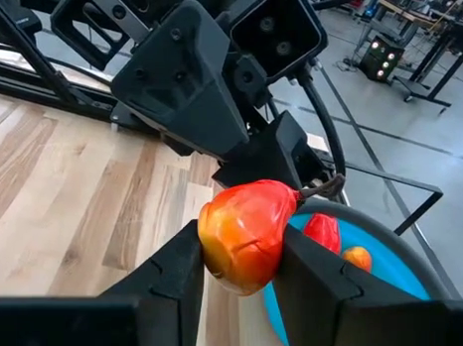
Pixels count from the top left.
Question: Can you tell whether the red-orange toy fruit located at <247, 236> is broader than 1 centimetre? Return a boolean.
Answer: true

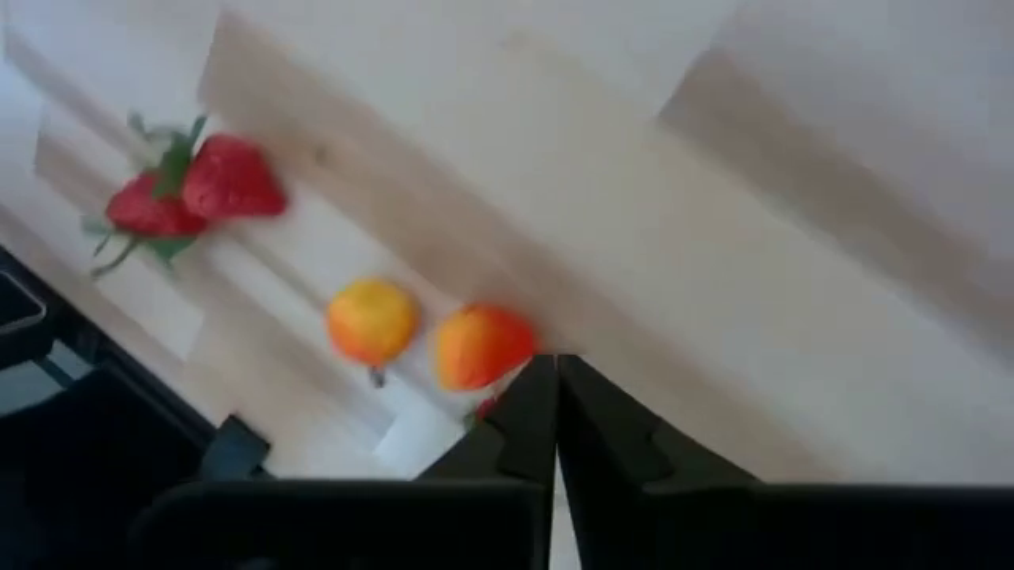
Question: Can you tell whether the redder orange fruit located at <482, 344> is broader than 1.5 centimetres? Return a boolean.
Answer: true

